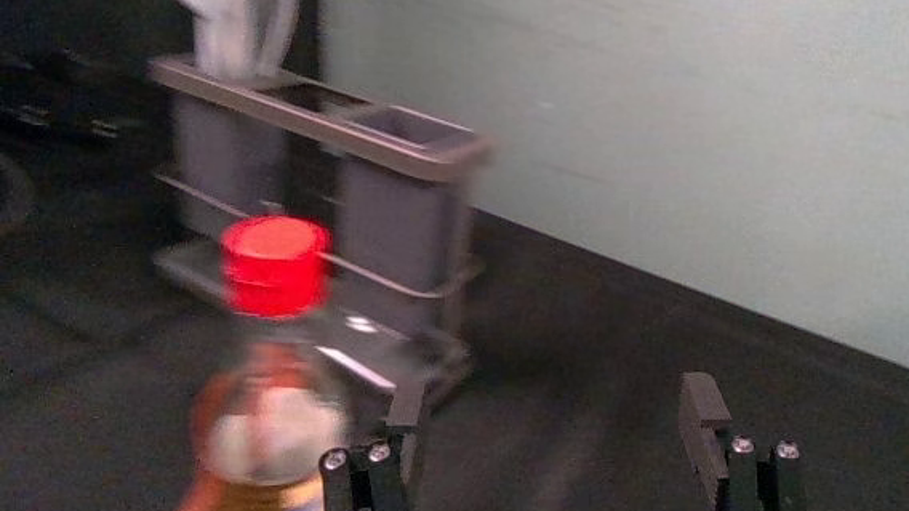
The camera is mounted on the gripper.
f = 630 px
Q1. Edge to edge, how wide is the red cap?
A1. My estimate is 3 cm.

